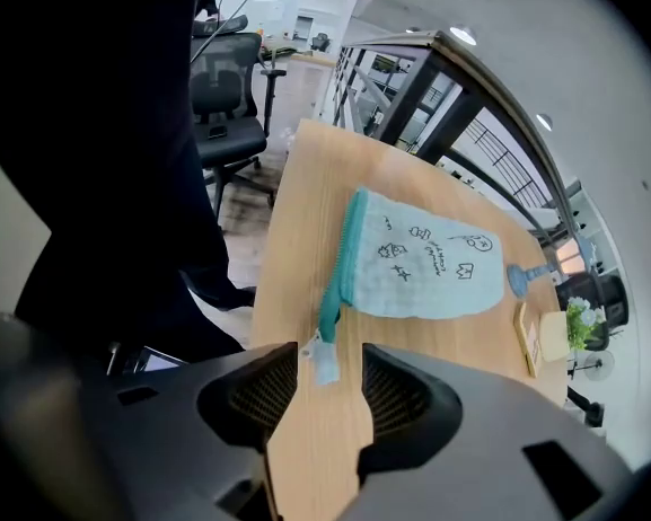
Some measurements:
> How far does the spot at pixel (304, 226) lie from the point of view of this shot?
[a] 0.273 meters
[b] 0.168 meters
[b] 0.168 meters
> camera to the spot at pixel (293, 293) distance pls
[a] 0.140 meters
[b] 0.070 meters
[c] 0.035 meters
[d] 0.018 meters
[a] 0.140 meters
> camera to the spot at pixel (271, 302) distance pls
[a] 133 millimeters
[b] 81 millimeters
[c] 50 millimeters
[a] 133 millimeters
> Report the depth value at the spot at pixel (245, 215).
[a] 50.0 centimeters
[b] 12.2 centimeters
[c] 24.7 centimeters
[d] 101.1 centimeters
[d] 101.1 centimeters
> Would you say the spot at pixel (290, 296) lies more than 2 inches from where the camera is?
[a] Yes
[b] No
[a] Yes
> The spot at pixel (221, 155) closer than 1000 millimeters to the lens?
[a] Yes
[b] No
[a] Yes
